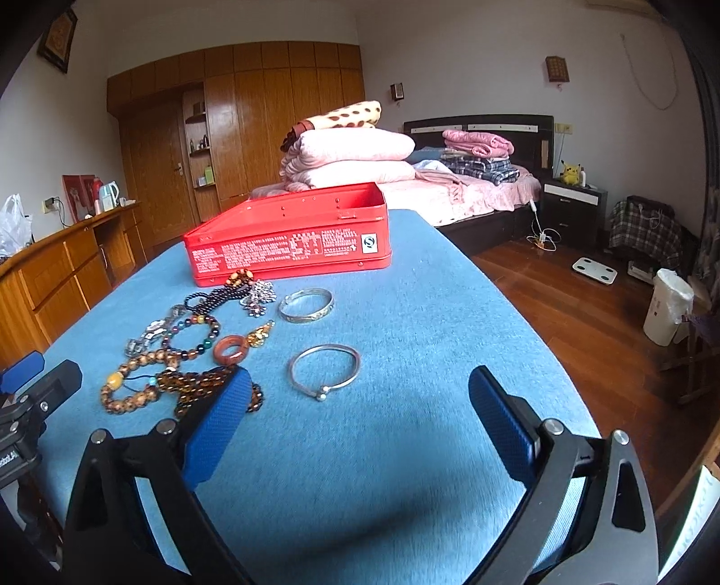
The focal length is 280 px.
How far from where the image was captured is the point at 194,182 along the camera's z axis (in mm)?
2925

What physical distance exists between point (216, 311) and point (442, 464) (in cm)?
23.8

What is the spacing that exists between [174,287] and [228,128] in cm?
340.2

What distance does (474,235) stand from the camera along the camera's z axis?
59.15 inches

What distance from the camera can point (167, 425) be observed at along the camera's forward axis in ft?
0.204

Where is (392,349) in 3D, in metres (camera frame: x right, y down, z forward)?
(0.021, 0.036, 0.179)

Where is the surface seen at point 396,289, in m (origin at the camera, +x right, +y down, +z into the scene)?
(0.032, -0.006, 0.253)

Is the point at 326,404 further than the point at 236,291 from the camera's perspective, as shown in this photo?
No

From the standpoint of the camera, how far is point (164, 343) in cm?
19.6

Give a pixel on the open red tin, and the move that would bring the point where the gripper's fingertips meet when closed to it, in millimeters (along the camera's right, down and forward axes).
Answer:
[292, 239], offset (-72, -95, 149)

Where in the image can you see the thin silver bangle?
[323,371]

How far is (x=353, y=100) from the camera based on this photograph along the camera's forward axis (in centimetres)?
331.7

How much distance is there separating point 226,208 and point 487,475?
12.015ft

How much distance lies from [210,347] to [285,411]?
0.327ft

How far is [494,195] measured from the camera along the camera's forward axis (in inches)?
59.04

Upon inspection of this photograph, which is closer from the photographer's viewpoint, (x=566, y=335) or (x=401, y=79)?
(x=566, y=335)

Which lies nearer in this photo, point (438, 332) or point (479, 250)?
point (438, 332)

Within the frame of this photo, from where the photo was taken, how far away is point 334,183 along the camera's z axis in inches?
48.41

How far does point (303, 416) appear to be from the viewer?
0.448 feet
